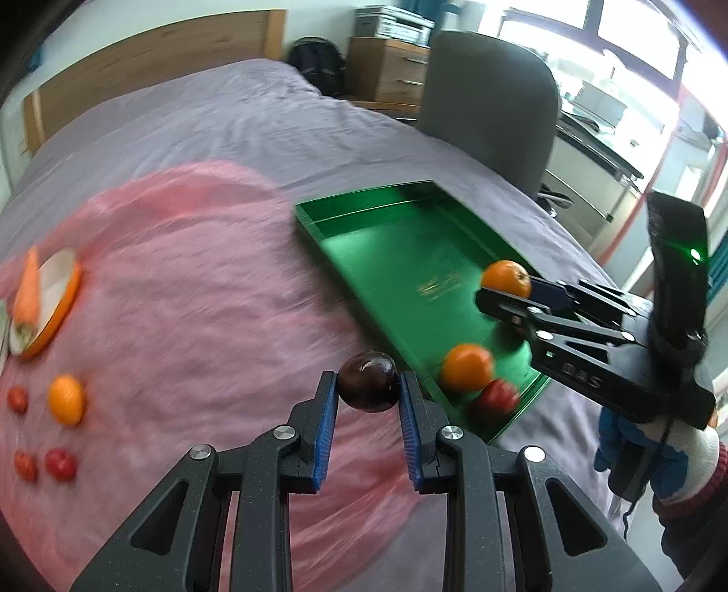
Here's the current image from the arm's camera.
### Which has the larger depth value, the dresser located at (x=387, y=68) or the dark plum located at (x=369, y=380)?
dresser

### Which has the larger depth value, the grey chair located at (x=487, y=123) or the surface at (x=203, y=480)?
grey chair located at (x=487, y=123)

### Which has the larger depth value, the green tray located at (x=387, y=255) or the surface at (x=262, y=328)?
green tray located at (x=387, y=255)

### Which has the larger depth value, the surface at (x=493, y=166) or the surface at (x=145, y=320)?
surface at (x=493, y=166)

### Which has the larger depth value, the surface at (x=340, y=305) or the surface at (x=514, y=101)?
surface at (x=514, y=101)

